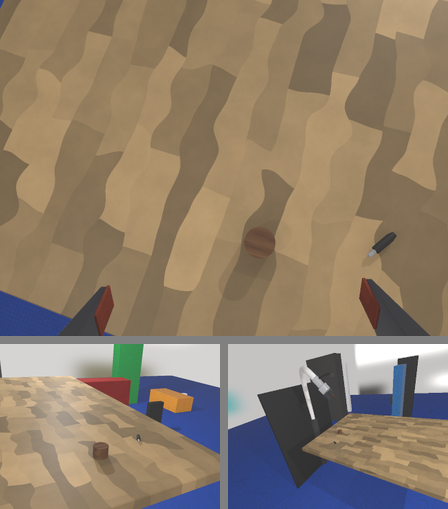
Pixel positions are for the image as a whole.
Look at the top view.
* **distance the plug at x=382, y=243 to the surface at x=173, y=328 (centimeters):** 28.3
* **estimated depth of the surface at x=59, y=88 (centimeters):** 52.6
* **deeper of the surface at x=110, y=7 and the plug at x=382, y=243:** surface at x=110, y=7
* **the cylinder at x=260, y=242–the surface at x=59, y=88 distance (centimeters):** 37.1
